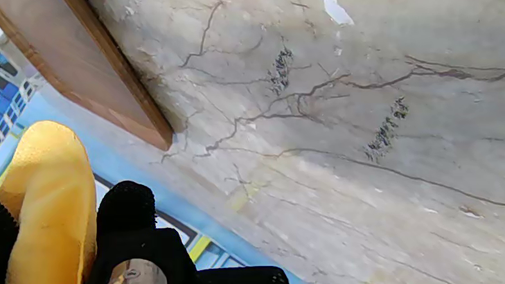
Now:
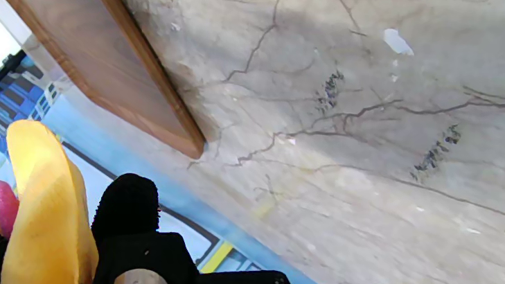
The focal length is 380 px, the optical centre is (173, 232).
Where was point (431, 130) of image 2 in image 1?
[380, 105]
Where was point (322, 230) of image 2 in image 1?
[292, 218]
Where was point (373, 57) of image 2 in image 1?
[317, 30]
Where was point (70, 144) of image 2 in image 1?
hidden
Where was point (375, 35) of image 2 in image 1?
[316, 6]
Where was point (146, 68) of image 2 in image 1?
[106, 57]
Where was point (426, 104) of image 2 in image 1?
[372, 78]
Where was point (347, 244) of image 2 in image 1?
[316, 232]
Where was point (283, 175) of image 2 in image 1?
[249, 163]
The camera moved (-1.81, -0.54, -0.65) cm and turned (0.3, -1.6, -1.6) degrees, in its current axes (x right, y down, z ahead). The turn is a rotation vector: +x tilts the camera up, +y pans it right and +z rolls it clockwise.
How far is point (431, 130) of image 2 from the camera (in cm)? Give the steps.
Match in image 1: (380, 105)
Lens distortion: small
Corrected for the turn = (380, 105) rotated by (-0.3, 1.6, 1.6) degrees = (397, 111)
Shift in x = 397 − 431 = -34 px
Pixels from centre = 397 − 173 = 224 px
Depth = (focal length × move right − pixels from centre × move ahead) / shift = (380 × (-1.81) − 224 × (-0.65)) / (-34) = (-687.8 − (-145.6)) / (-34) = -542.2 / (-34) = 15.9 cm
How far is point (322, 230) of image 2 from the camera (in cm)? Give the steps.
Match in image 1: (292, 218)
Lens distortion: small
Corrected for the turn = (292, 218) rotated by (-0.3, 1.6, 1.6) degrees = (304, 223)
Shift in x = 304 − 322 = -18 px
Pixels from centre = 304 − 173 = 131 px
Depth = (focal length × move right − pixels from centre × move ahead) / shift = (380 × (-1.81) − 131 × (-0.65)) / (-18) = (-687.8 − (-85.15)) / (-18) = -602.65 / (-18) = 33.5 cm
